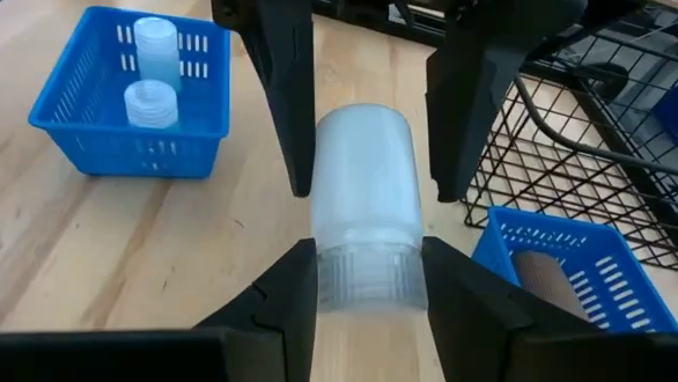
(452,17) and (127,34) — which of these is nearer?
(452,17)

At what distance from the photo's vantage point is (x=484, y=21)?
0.12m

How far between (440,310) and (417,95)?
0.40 meters

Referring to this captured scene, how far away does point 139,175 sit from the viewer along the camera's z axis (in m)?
0.27

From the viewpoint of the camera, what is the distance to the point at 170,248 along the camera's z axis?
245 millimetres

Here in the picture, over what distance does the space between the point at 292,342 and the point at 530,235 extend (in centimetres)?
26.1

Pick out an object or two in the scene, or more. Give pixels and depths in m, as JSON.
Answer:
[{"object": "small white round plastic bottle", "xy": [362, 221], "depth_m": 0.099}]

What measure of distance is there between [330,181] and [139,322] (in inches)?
6.74

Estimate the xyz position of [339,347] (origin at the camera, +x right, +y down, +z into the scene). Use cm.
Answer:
(0.0, 9.7, 23.2)

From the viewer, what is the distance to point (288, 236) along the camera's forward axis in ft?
0.90

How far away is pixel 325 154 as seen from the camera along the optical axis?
0.11m

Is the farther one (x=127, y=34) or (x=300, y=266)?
(x=127, y=34)

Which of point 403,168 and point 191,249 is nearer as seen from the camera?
point 403,168

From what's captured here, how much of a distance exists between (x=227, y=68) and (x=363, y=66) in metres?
0.22

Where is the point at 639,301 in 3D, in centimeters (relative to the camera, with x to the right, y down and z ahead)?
(20.4, 7.5, 25.6)

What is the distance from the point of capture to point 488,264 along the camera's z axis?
266mm

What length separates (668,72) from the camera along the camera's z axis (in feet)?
8.03

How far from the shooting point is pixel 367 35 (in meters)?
0.52
